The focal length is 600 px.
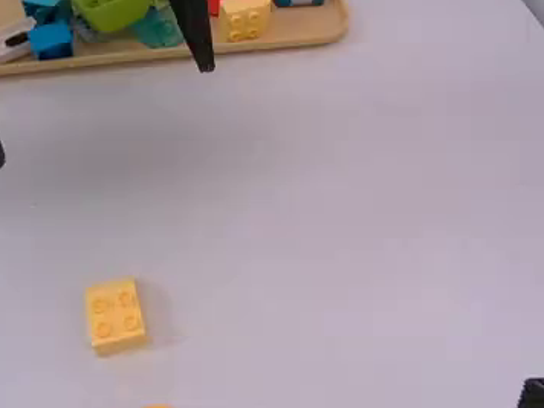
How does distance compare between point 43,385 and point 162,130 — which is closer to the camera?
point 43,385

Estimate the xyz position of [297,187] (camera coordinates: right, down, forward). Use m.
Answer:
(0.018, -0.012, 0.444)

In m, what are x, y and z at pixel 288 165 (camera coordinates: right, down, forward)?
(0.011, -0.029, 0.455)

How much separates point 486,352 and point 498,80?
25.5 cm

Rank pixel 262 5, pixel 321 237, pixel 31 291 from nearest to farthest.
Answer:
pixel 31 291
pixel 321 237
pixel 262 5

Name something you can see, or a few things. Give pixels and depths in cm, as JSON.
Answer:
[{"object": "yellow brick", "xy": [246, 12], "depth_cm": 50.9}]

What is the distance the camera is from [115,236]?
40.7 cm

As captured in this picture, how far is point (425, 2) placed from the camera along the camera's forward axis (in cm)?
58.6

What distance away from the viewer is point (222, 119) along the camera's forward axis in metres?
0.476

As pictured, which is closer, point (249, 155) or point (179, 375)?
point (179, 375)

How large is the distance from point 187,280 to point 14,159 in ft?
0.547

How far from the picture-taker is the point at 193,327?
0.374 metres

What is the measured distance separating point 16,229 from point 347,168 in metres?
0.244

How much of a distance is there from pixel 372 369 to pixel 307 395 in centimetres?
4.3

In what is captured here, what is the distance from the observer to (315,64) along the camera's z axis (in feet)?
1.713

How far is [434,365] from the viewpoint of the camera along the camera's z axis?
37.4cm

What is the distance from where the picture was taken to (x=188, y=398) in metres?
0.349

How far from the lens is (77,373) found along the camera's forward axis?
0.351m
